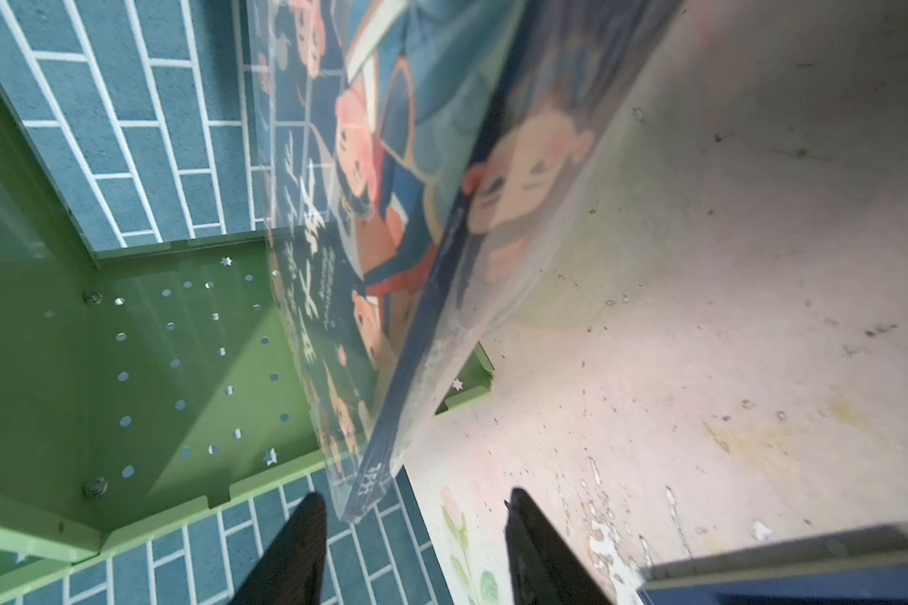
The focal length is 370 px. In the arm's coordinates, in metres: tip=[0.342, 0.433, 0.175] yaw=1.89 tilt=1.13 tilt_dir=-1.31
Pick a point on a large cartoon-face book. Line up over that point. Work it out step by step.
Large cartoon-face book: at (442, 83)
Going straight down, the gripper lands at: (737, 358)
Error right in the image: about 0.005 m, after correcting for the viewing angle (in raw pixels, the point is left of the landing spot)
Error up in the image: about 0.090 m
Image right, in the arm's axes = (cos(yaw), sin(yaw)) = (cos(1.89), sin(1.89)) = (-0.314, 0.949)
Image up, in the arm's axes = (-sin(yaw), cos(yaw)) = (-0.949, -0.314)
Move = error right * image right + error up * image up = 0.005 * (-0.314, 0.949) + 0.090 * (-0.949, -0.314) = (-0.087, -0.024) m
New position = tip + move = (0.342, 0.433) + (-0.087, -0.024) = (0.255, 0.409) m
Distance to move = sqrt((-0.087)^2 + (-0.024)^2) = 0.090 m
Already lined up (within 0.02 m)? 0.090 >= 0.02, so no
